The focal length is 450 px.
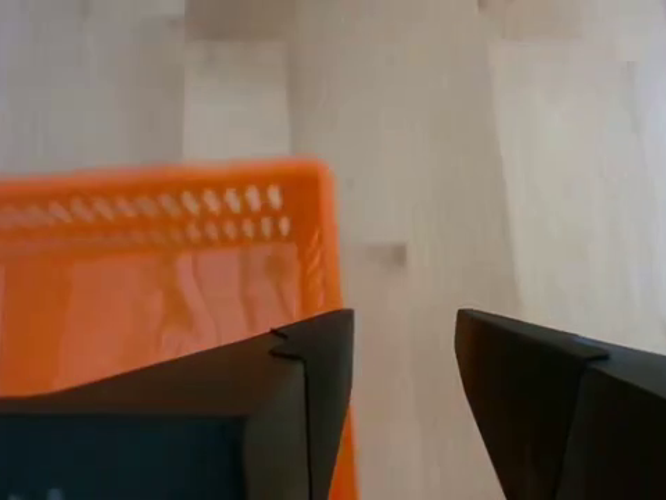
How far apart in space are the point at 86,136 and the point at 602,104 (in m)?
0.228

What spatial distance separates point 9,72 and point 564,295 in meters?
0.255

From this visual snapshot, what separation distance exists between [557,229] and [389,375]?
95mm

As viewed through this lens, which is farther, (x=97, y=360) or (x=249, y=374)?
(x=97, y=360)

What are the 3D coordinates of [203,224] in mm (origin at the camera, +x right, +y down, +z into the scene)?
(-50, -10, 181)

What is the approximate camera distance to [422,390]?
17.5 cm

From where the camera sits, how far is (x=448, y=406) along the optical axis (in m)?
0.174

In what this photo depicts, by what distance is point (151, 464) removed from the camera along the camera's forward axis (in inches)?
1.34

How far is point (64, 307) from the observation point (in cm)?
18.4

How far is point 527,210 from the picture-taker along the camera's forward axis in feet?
0.618

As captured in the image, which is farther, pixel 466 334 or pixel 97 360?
pixel 97 360

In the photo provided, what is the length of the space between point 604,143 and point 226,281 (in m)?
0.176

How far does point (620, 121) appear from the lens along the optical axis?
195 millimetres

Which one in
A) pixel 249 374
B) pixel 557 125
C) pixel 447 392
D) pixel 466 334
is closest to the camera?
pixel 249 374

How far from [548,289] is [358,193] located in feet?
0.294

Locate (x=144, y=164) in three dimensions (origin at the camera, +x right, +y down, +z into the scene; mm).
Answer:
(-78, -36, 194)

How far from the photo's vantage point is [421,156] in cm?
19.3

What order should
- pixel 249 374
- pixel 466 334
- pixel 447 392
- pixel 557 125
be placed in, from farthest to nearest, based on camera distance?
pixel 557 125
pixel 447 392
pixel 466 334
pixel 249 374

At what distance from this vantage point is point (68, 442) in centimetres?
3.5

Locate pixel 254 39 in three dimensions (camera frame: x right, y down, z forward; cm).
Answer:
(-3.5, -9.4, 20.4)

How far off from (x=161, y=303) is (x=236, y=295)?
29mm

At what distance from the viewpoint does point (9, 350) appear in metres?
0.181
